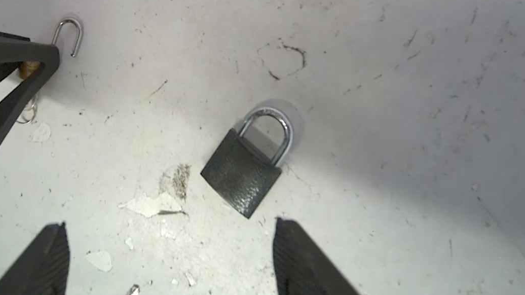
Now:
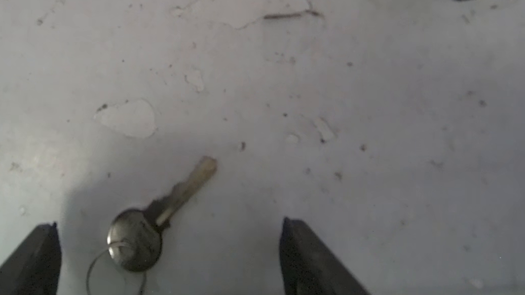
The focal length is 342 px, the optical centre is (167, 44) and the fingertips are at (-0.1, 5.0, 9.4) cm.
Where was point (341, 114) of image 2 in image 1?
[198, 271]
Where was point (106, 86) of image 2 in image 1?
[90, 241]
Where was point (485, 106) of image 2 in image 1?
[274, 276]
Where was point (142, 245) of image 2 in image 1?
out of view
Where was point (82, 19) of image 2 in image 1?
[80, 205]
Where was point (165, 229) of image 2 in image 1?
out of view
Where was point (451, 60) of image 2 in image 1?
[253, 247]
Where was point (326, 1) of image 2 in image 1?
[189, 206]
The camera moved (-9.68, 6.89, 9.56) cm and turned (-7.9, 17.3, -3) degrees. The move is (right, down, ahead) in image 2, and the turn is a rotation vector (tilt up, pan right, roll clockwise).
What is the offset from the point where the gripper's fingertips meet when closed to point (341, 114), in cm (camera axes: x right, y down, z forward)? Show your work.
In image 1: (198, 271)
Lens distortion: small
With the camera's turn undone = (198, 271) rotated by (7.9, -17.3, 3) degrees = (85, 211)
Parallax in x = 85 - 341 = -256 px
Pixels from centre = 85 - 167 = -82 px
Depth = (focal length × move right - pixels from centre × move ahead) / parallax = (342 × (-9.68) - (-82) × 9.56) / (-256) = (-3310.56 - (-783.92)) / (-256) = -2526.64 / (-256) = 9.9 cm
Right of the camera = (x - centre x) × depth / focal length = (341 - 167) × 9.9 / 342 = 5.0 cm
Down from the camera = (y - centre y) × depth / focal length = (114 - 44) × 9.9 / 342 = 2.0 cm
From the fingertips = (right, down, depth) - fingertips = (5.0, 2.0, 9.9) - (-0.1, 5.0, 9.4) = (5.1, -3.0, 0.5) cm
Is that point where the fingertips would close? no
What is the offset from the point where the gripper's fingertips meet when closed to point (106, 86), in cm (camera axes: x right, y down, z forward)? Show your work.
In image 1: (90, 241)
Lens distortion: small
With the camera's turn undone = (90, 241) rotated by (7.9, -17.3, 3) degrees = (-30, 195)
Parallax in x = -30 - 106 = -136 px
Pixels from centre = -30 - 167 = -197 px
Depth = (focal length × move right - pixels from centre × move ahead) / parallax = (342 × (-9.68) - (-197) × 9.56) / (-136) = (-3310.56 - (-1883.32)) / (-136) = -1427.24 / (-136) = 10.5 cm
Right of the camera = (x - centre x) × depth / focal length = (106 - 167) × 10.5 / 342 = -1.9 cm
Down from the camera = (y - centre y) × depth / focal length = (86 - 44) × 10.5 / 342 = 1.3 cm
From the fingertips = (right, down, depth) - fingertips = (-1.9, 1.3, 10.5) - (-0.1, 5.0, 9.4) = (-1.8, -3.7, 1.1) cm
Is that point where the fingertips would close? no
